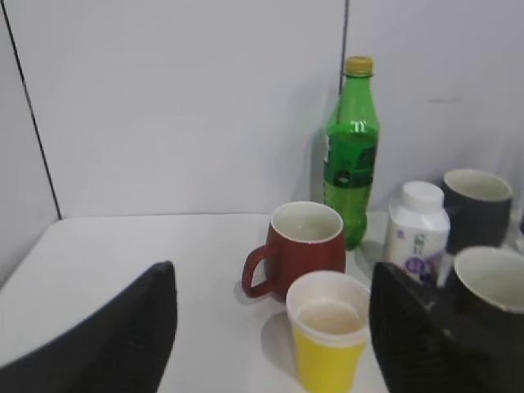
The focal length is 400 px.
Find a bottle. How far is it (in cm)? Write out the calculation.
Pixel: (354, 127)
Endpoints: (327, 149), (375, 156)
Apparent size = sqrt((375 - 327)**2 + (156 - 149)**2) = 49 px
Real size ~ 5.7 cm
Depth = focal length * real size / apparent size = 400 * 5.7 / 49 = 46.5 cm
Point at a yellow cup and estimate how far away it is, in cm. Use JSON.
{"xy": [326, 302], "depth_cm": 36.2}
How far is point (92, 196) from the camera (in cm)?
59.7
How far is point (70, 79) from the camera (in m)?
0.52
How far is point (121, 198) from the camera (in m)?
0.60
